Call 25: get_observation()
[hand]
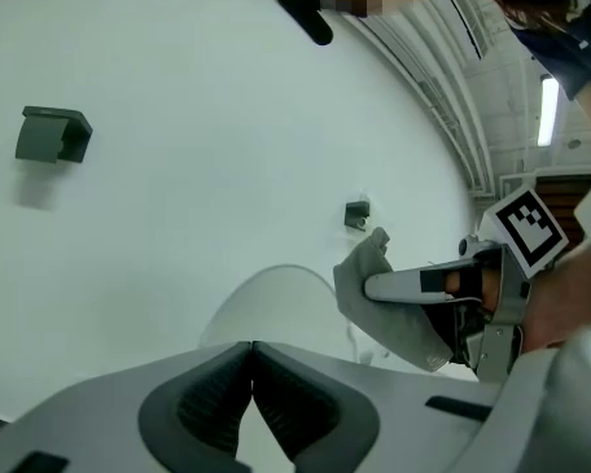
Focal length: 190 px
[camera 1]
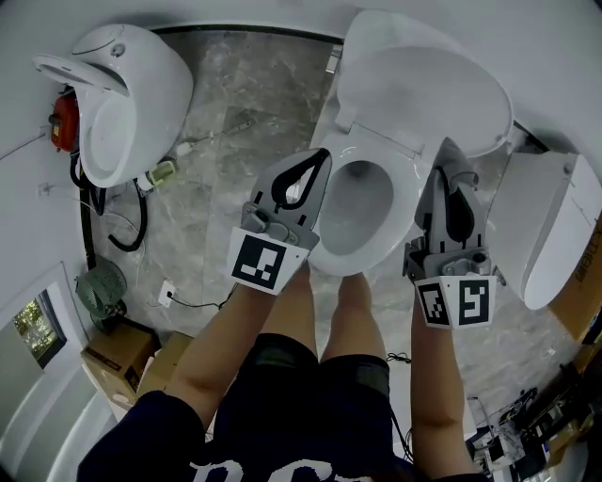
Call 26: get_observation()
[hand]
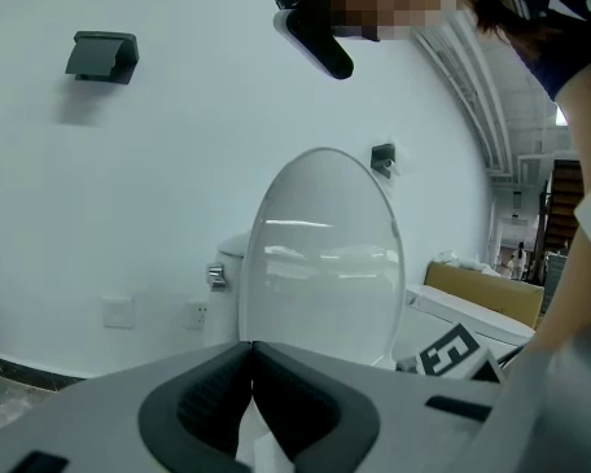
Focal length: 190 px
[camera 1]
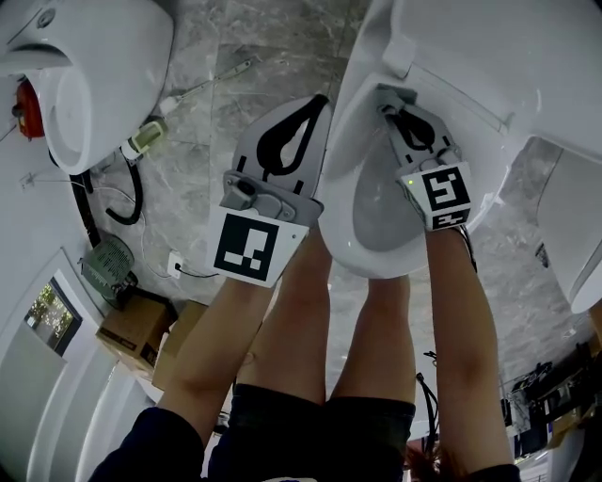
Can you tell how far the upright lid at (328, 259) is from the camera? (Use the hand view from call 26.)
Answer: Roughly 0.331 metres.
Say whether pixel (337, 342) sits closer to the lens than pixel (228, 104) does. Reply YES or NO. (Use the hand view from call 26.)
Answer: YES
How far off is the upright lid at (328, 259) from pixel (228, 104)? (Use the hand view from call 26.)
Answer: approx 0.542 metres
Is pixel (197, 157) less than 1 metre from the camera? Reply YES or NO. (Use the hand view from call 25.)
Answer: YES
